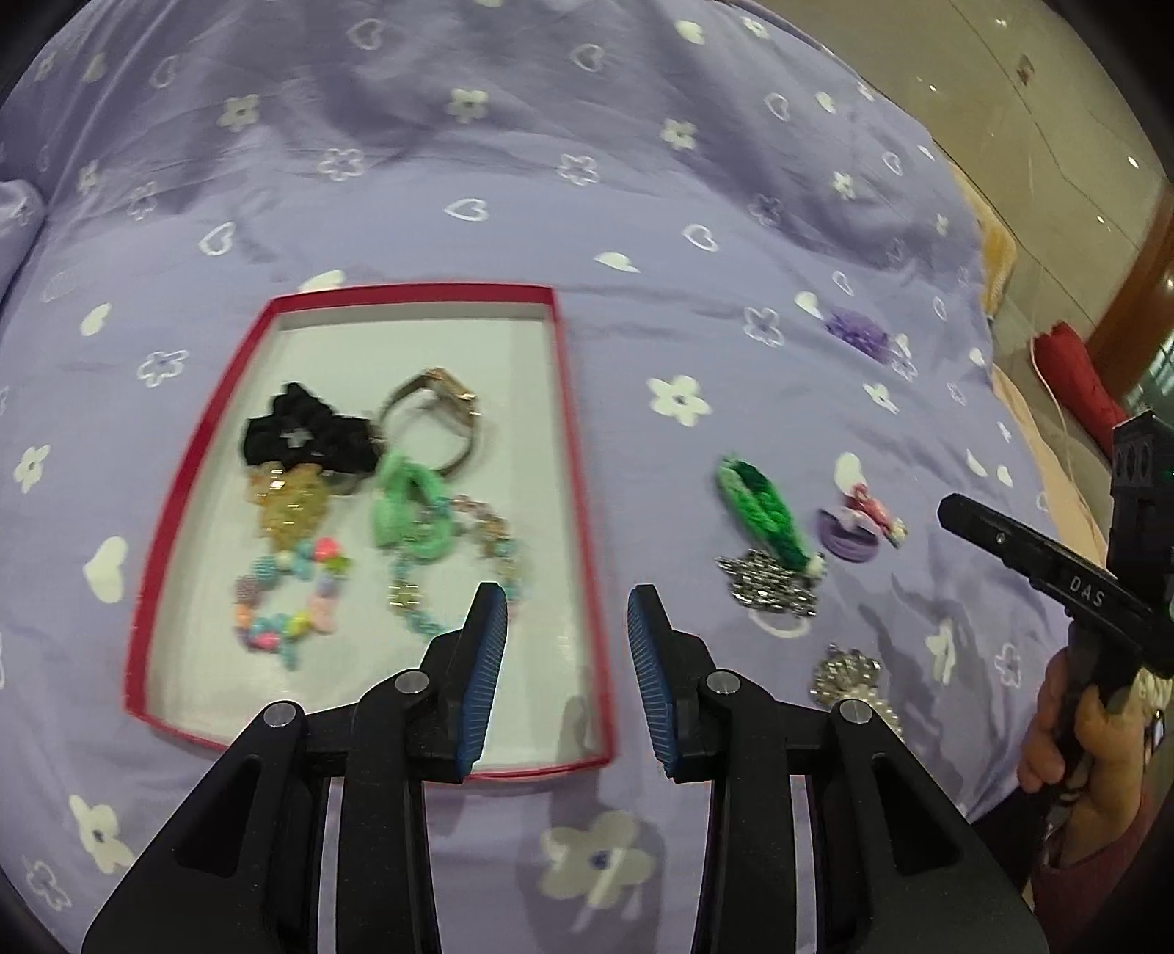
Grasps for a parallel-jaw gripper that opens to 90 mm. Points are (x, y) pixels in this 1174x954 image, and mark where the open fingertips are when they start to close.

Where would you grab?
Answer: [[735, 538], [795, 506]]

